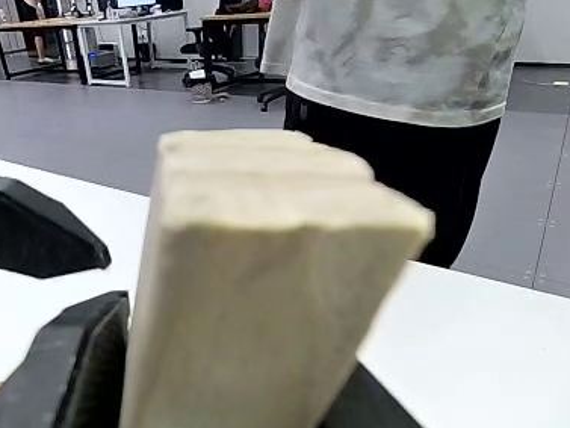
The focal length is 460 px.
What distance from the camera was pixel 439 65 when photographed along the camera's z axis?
634 millimetres

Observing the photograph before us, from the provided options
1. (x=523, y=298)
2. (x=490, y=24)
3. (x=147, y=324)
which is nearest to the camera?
(x=147, y=324)

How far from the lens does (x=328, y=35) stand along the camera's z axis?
2.195ft

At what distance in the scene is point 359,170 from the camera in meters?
0.064

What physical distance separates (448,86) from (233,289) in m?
0.651

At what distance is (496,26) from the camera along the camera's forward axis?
0.622 metres

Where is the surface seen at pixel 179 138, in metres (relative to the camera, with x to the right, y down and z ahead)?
(-0.015, -0.011, 0.066)

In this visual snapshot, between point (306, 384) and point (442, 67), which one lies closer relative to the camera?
point (306, 384)

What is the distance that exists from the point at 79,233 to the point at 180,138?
81 mm

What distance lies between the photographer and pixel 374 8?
0.626 metres

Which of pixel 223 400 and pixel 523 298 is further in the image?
pixel 523 298

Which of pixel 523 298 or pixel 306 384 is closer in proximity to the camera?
pixel 306 384

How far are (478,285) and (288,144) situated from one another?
0.353m

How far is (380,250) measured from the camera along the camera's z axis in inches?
2.10

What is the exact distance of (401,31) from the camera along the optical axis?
626 millimetres

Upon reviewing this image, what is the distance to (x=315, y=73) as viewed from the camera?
0.698 m

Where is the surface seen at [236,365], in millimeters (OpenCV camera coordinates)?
(-6, 18, 54)

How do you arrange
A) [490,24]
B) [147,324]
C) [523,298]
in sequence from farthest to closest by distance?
[490,24] > [523,298] > [147,324]

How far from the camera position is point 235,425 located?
5.8 cm

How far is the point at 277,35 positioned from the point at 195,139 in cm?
73.1

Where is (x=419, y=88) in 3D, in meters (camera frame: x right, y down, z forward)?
(0.169, -0.161, 0.648)

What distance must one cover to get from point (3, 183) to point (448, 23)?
23.53 inches
